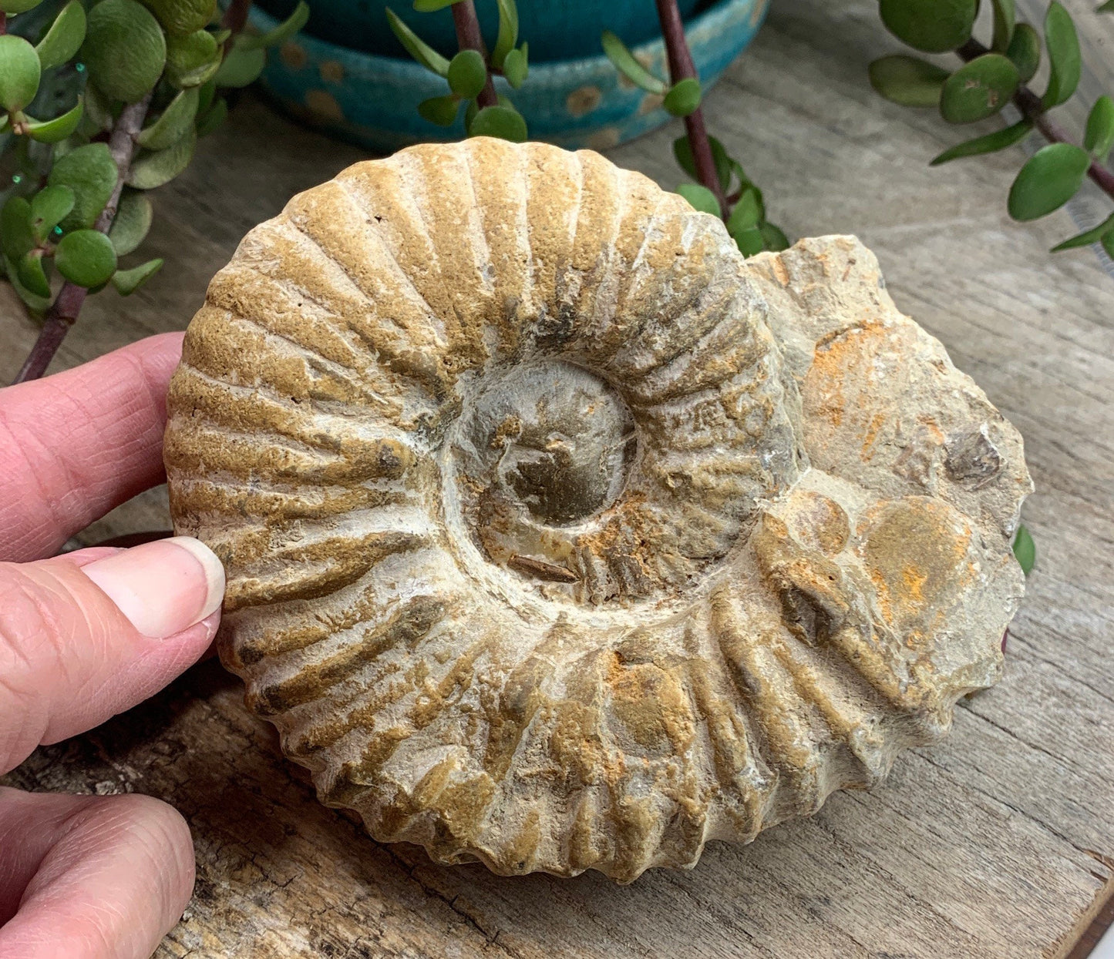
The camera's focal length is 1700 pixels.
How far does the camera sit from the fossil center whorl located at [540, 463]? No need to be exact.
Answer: 19 cm
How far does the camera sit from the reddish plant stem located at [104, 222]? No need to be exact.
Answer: 23 cm
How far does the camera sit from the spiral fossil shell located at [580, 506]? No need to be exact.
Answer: 20 cm
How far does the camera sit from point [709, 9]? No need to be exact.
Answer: 28 cm
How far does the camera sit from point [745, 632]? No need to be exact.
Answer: 19 cm
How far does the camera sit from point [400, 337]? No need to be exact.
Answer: 18 cm
